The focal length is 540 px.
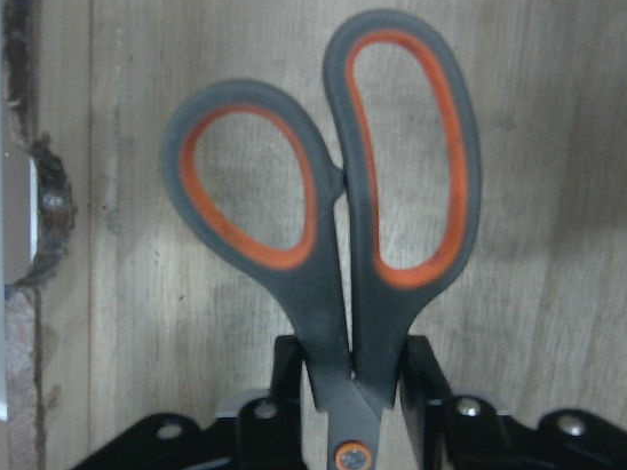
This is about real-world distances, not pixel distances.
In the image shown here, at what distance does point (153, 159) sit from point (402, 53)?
0.334 feet

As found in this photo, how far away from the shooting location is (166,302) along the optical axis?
0.222 m

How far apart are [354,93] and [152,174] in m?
0.104

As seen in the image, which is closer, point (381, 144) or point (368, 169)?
point (368, 169)

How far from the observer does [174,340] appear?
225 millimetres

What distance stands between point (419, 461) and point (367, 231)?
0.183 ft

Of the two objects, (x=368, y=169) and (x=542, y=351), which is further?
(x=542, y=351)

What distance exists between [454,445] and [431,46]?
0.093 metres

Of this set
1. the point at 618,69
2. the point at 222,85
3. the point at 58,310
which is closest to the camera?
the point at 222,85

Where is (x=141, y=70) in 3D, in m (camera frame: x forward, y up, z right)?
(0.189, 0.058, -0.061)

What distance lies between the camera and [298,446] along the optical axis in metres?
0.090

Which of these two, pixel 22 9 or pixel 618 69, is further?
pixel 618 69

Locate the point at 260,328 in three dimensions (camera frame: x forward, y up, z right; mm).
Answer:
(222, -39, -22)

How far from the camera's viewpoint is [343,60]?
130mm

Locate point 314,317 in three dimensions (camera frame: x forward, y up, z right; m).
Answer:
(0.140, -0.022, 0.000)

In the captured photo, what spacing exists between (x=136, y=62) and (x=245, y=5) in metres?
0.047

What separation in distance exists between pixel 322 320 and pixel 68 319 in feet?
0.284

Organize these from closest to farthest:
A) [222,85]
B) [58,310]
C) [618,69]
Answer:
[222,85] → [58,310] → [618,69]

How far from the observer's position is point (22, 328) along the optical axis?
0.157 meters

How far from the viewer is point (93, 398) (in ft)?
0.623

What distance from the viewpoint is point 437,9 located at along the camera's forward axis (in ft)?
0.643

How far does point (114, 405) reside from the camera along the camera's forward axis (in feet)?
0.662

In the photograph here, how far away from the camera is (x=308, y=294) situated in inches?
5.43
